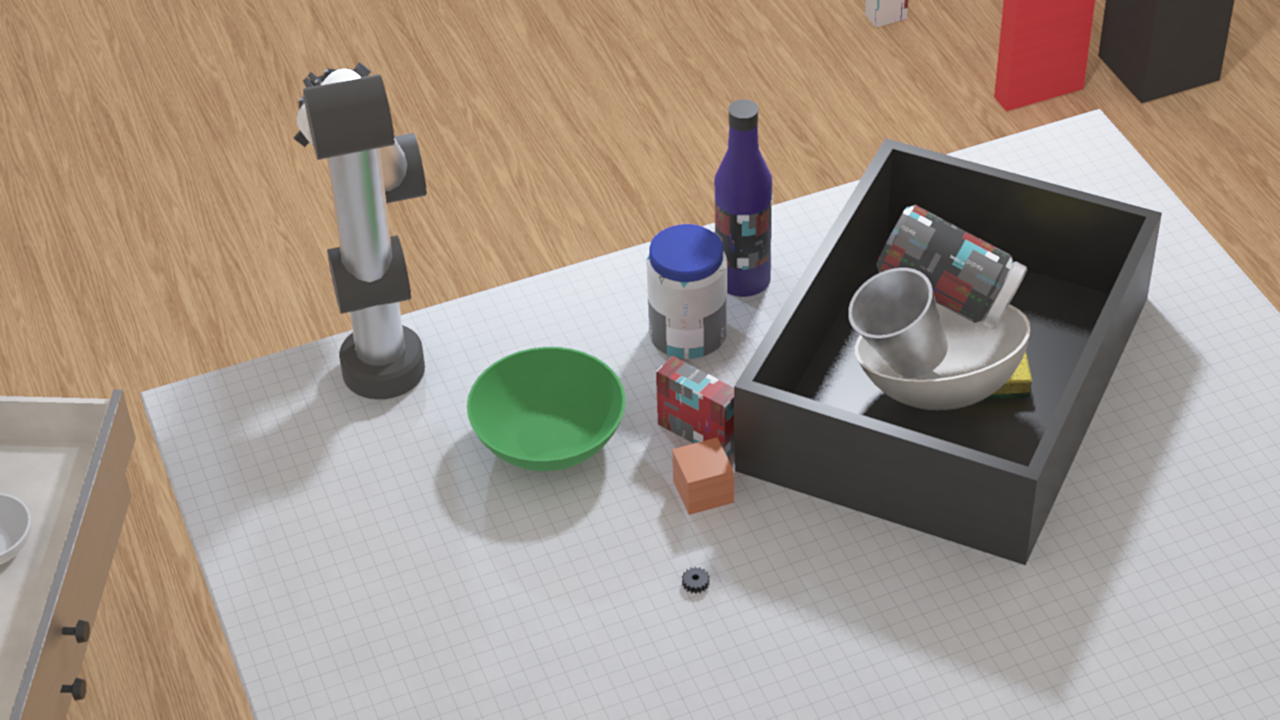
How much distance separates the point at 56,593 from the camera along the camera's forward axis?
8.777ft

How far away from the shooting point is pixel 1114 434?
2.31 meters

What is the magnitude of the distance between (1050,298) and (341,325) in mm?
1477

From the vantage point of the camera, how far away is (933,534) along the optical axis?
7.290ft

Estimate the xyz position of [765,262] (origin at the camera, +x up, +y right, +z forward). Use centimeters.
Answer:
(10.3, 13.2, 244.5)

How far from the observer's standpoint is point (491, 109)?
3986 mm

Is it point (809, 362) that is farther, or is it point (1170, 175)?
point (1170, 175)

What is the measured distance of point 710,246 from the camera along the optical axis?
2.34m

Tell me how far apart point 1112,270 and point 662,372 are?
1.653 feet

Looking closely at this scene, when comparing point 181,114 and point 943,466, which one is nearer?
point 943,466

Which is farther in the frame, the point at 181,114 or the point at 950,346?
the point at 181,114

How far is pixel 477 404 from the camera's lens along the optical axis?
2.31m

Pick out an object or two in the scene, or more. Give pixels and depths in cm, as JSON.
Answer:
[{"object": "bottle", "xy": [744, 204], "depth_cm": 237.4}]

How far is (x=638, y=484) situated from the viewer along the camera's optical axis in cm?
228.1

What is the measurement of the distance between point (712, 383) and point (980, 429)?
27.7 centimetres

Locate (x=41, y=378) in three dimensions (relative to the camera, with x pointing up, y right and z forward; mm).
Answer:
(-28, -916, 3556)

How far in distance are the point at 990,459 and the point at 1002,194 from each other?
39.8 centimetres

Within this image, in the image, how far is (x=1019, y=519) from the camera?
2.15m
